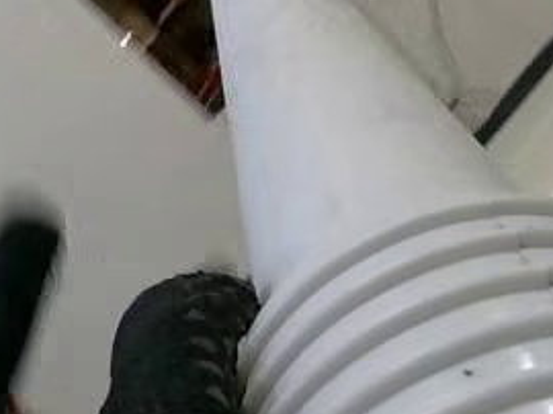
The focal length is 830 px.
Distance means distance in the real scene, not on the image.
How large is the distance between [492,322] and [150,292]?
0.035 m

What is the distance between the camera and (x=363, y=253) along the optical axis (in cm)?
7.4

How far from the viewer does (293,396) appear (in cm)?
7.0

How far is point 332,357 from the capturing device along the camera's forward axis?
7.0 cm

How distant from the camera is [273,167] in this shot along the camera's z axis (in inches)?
4.06

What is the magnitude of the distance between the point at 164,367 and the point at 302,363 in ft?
0.040

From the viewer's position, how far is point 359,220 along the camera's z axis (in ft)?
0.282

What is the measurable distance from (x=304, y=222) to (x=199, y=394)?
0.093 feet

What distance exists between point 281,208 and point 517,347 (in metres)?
0.034

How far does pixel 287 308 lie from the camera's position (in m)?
0.076

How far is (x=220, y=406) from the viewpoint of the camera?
0.228 feet

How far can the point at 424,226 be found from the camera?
7.5cm

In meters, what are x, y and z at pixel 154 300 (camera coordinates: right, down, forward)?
(-0.013, 0.010, 0.084)

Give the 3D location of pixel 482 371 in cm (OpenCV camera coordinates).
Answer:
(1.7, 1.4, 7.1)

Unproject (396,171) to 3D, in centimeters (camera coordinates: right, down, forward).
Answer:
(1.3, -0.4, 9.2)

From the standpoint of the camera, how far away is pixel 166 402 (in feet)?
0.223
